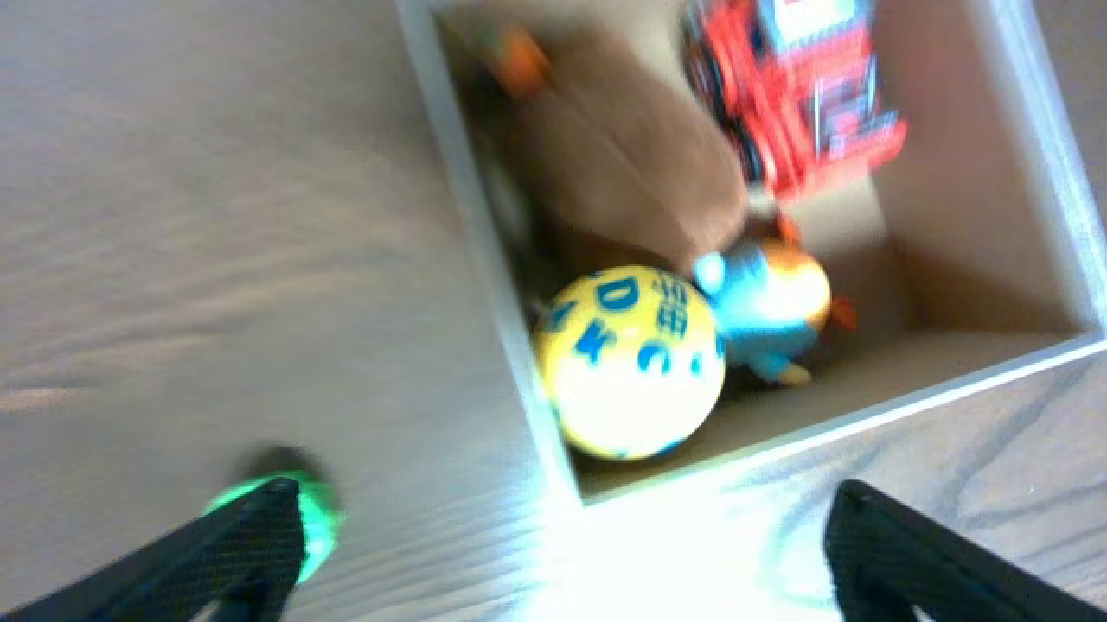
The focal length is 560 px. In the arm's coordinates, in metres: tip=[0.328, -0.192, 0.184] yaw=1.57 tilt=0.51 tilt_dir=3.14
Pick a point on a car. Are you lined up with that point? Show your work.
Car: at (779, 52)
Where the gripper would land: (555, 425)
Gap right in the picture ~ 0.085 m
Gap up in the picture ~ 0.142 m
Picture right, in the arm's axes = (cos(yaw), sin(yaw)) = (cos(1.57), sin(1.57)) = (0.001, 1.000)
Picture up, in the arm's axes = (-sin(yaw), cos(yaw)) = (-1.000, 0.001)
Move = gap right * picture right + gap up * picture up = 0.085 * (0.001, 1.000) + 0.142 * (-1.000, 0.001) = (-0.142, 0.085) m
New position = tip + move = (0.328, -0.192) + (-0.142, 0.085) = (0.186, -0.107) m
Length of the move = sqrt((-0.142)**2 + 0.085**2) = 0.165 m
Lined up (within 0.02 m)? 0.165 >= 0.02, so no
